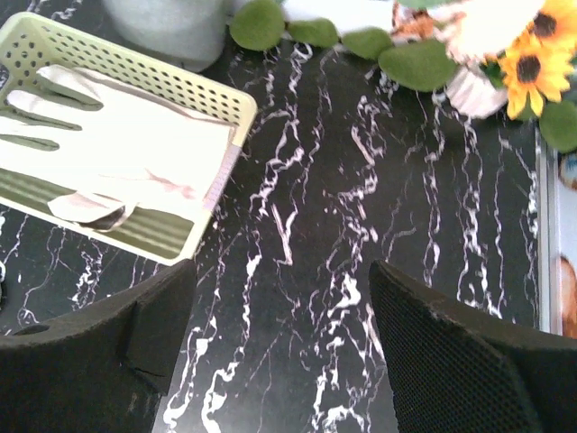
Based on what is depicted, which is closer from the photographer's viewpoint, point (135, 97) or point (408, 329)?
point (408, 329)

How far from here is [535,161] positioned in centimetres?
52.8

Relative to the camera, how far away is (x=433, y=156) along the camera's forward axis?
508 mm

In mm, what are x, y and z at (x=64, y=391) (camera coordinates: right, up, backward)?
(-40, -30, -61)

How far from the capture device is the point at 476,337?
6.9cm

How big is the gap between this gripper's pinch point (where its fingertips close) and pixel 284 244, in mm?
299

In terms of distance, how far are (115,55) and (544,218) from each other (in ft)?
2.015

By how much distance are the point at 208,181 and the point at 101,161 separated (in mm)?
123

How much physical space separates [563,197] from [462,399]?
24.22 inches

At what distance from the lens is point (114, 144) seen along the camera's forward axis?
40.8cm

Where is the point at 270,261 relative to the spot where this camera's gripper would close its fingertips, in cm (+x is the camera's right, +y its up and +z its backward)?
(-2.0, -3.1, -29.1)

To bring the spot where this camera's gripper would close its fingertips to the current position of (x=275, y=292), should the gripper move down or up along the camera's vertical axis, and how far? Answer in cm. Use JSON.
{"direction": "down", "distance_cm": 6.8}

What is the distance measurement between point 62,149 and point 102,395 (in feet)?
1.309

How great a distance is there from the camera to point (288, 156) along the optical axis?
0.480 m

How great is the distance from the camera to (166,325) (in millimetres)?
111

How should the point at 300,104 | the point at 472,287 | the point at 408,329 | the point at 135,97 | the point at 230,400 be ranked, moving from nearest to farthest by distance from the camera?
the point at 408,329 < the point at 230,400 < the point at 135,97 < the point at 472,287 < the point at 300,104

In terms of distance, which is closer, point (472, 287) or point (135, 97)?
point (135, 97)

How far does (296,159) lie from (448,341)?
1.371 ft

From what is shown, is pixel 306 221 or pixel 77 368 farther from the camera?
pixel 306 221

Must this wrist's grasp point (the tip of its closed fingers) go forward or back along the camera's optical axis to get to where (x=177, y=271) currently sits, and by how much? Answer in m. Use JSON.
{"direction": "back", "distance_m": 0.026}

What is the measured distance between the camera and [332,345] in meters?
0.423

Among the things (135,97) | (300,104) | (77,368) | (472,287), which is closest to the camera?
(77,368)

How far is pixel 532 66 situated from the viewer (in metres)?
0.432

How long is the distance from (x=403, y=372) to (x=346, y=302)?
0.338m

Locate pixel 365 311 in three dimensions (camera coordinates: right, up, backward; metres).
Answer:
(0.095, -0.113, -0.438)

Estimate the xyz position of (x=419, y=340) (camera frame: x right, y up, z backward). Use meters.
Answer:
(0.035, -0.032, -0.095)

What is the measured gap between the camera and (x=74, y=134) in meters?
0.399
